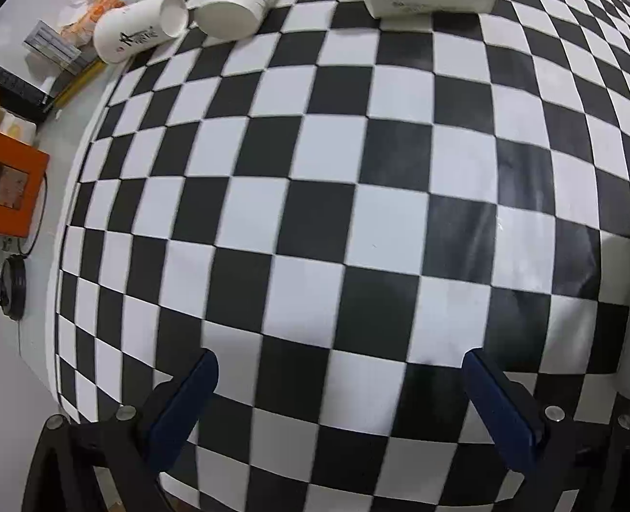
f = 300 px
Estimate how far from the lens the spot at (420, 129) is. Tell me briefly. Roughly 14.5 cm from the viewpoint.
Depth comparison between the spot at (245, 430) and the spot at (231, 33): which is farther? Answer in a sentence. The spot at (231, 33) is more distant.
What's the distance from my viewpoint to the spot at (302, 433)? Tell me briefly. Looks like 13.8 cm.
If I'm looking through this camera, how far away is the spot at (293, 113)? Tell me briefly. Somewhere near 16.4 cm.
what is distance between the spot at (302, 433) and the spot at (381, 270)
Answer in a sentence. I get 9.6 cm.
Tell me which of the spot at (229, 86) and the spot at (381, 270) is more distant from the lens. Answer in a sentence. The spot at (229, 86) is the more distant one.
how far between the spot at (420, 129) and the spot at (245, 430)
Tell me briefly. Around 19.4 cm.
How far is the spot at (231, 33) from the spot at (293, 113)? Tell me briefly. Roughly 10.4 cm in a straight line.
